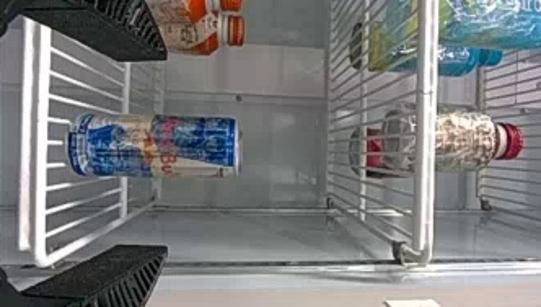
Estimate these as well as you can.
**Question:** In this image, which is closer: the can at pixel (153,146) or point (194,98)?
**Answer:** the can at pixel (153,146)

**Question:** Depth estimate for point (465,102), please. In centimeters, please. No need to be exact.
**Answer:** 61 centimeters

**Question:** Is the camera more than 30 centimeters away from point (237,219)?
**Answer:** yes

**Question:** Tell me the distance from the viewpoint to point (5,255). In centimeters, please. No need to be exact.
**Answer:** 32 centimeters

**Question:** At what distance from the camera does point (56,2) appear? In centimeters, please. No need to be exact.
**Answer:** 12 centimeters

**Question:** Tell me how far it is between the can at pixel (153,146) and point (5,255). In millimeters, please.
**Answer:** 169 millimeters

